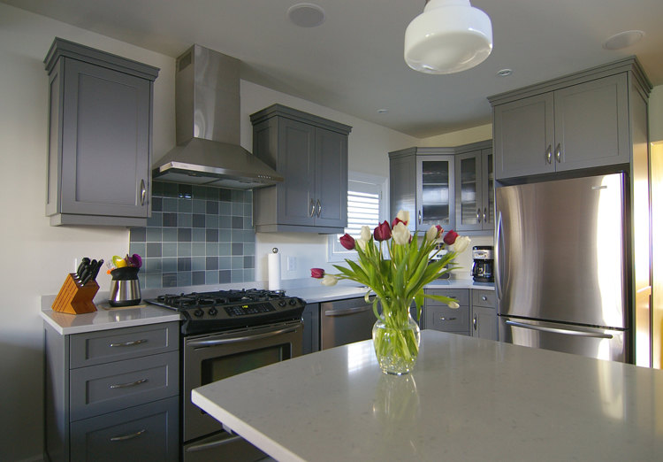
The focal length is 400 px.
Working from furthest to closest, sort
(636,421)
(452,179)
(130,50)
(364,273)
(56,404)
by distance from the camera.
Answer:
(452,179) > (130,50) > (56,404) > (364,273) > (636,421)

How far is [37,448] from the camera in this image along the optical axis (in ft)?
7.47

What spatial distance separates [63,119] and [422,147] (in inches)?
138

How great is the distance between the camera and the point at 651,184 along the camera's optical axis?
3209mm

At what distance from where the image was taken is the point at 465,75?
3.13 m

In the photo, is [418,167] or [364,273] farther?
[418,167]

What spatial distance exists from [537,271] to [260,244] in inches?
84.4

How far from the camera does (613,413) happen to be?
95 cm

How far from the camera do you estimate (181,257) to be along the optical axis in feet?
9.29

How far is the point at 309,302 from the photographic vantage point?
9.24 feet

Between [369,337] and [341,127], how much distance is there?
5.94 feet

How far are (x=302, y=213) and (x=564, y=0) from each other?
2.14m

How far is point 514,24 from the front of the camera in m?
2.41

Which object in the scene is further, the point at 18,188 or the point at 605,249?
the point at 605,249

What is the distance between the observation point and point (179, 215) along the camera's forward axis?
9.31ft

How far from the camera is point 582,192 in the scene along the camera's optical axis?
2.83m

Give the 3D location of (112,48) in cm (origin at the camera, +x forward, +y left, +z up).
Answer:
(259, 141, 118)

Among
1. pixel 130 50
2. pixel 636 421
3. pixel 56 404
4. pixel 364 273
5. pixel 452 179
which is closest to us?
pixel 636 421

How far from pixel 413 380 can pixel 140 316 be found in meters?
1.53

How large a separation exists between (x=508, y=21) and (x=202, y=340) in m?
2.55

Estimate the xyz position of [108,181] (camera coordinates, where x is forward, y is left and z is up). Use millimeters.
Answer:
(2277, 1265, 278)

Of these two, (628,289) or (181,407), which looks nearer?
(181,407)

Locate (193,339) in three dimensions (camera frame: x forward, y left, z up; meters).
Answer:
(2.18, 0.75, -0.59)
